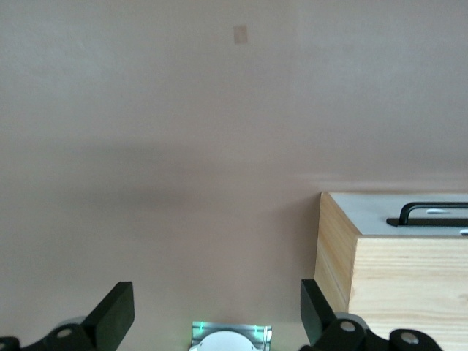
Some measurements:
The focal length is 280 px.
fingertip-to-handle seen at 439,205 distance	15.6 inches.
